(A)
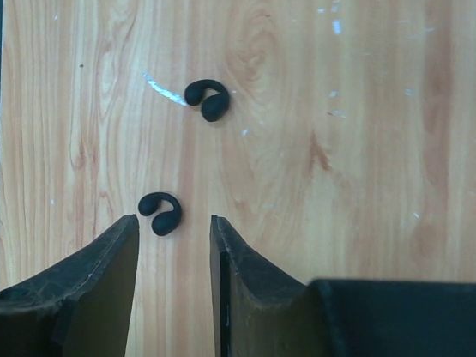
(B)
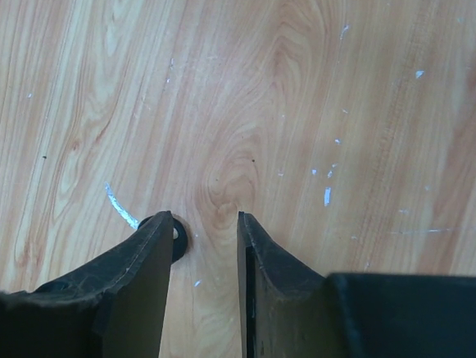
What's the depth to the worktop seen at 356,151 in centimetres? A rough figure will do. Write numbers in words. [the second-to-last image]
Twenty-two centimetres.
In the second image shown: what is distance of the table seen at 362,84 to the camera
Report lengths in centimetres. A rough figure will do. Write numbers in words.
Seventeen centimetres.
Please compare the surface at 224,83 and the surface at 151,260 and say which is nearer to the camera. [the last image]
The surface at 151,260.
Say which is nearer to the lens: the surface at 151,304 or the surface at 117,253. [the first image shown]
The surface at 117,253.
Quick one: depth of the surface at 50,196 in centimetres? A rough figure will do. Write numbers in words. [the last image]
Nineteen centimetres.
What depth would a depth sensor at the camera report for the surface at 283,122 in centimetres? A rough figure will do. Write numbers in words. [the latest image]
Eighteen centimetres.
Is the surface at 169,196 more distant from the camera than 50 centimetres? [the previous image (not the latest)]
No.
